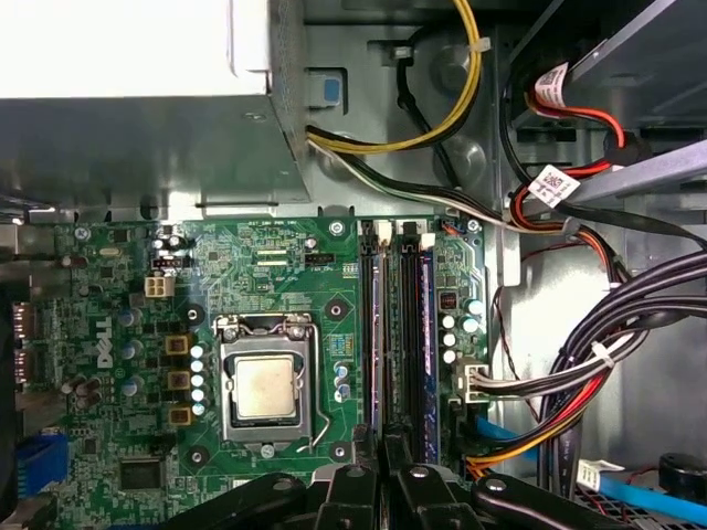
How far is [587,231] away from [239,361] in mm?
183

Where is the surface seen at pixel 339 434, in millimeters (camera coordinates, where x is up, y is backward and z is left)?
(-87, -232, 7)

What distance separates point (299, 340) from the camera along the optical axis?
0.746 ft

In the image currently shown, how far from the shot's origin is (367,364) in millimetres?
227

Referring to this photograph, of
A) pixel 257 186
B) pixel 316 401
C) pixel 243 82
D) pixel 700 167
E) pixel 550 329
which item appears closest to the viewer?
pixel 243 82

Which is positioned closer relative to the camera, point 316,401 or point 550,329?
point 316,401

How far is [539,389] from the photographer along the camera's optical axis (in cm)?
18.8

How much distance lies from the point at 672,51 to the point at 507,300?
137 millimetres

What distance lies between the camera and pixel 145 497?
0.746 ft

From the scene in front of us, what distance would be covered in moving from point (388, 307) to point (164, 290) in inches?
4.47

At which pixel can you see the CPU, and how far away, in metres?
[266,387], 0.224 metres

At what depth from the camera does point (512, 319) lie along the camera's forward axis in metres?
0.249

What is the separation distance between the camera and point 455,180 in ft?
0.793

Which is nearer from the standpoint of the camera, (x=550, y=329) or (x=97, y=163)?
(x=97, y=163)

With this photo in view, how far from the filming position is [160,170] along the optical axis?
0.156 metres

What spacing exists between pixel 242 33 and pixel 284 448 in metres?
0.200

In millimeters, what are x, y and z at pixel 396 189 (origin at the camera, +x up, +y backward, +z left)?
(42, -228, -23)

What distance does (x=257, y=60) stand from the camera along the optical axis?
3.51 inches
